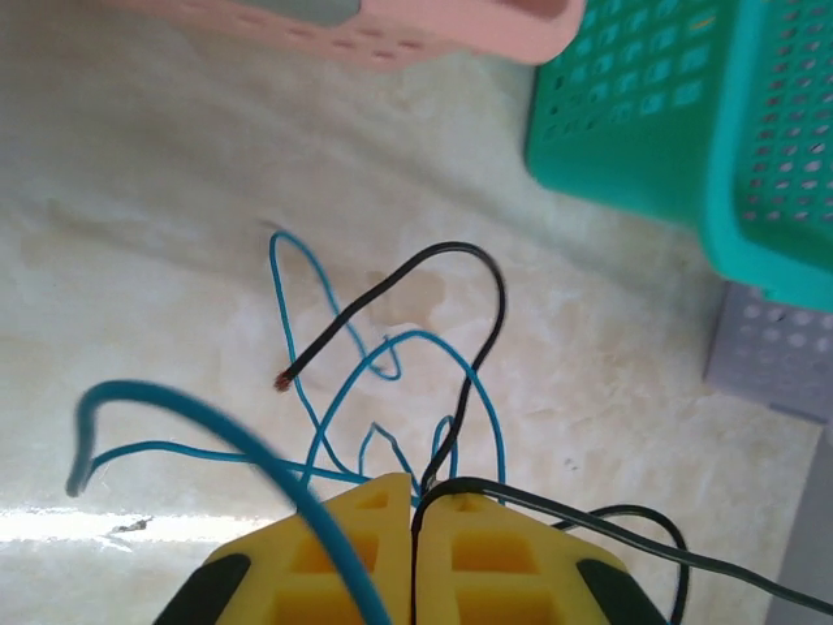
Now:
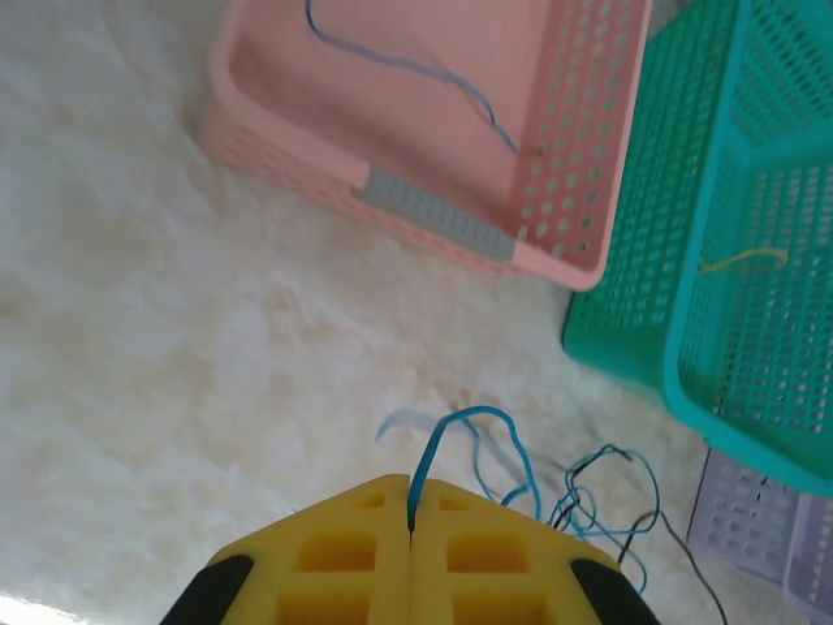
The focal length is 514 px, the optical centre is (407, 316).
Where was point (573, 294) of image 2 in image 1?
[536, 78]
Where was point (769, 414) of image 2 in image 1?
[820, 210]
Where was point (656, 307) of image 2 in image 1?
[686, 75]
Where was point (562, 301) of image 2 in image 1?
[520, 94]
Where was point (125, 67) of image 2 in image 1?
out of view
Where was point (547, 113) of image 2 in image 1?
out of view
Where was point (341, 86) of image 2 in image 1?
out of view
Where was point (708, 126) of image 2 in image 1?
out of view
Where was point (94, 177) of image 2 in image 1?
out of view
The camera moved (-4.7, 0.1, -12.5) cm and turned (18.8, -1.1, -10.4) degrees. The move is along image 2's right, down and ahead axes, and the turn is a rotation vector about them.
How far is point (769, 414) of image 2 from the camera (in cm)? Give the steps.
In image 1: (820, 210)
Lens distortion: small
With the camera's turn undone = (820, 210) rotated by (-18.8, 1.1, 10.4) degrees = (838, 459)
Parallax in x = 838 - 769 = 69 px
Pixels from centre = 838 - 407 = 431 px
Depth = (focal length × move right - pixels from centre × move ahead) / parallax = (514 × (-4.7) - 431 × (-12.5)) / 69 = (-2415.8 - (-5387.5)) / 69 = 2971.7 / 69 = 43.1 cm
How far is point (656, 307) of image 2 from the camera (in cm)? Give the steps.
In image 1: (686, 75)
Lens distortion: small
With the camera's turn undone = (686, 75) rotated by (-18.8, 1.1, 10.4) degrees = (699, 307)
Parallax in x = 699 - 656 = 43 px
Pixels from centre = 699 - 407 = 292 px
Depth = (focal length × move right - pixels from centre × move ahead) / parallax = (514 × (-4.7) - 292 × (-12.5)) / 43 = (-2415.8 - (-3650)) / 43 = 1234.2 / 43 = 28.7 cm
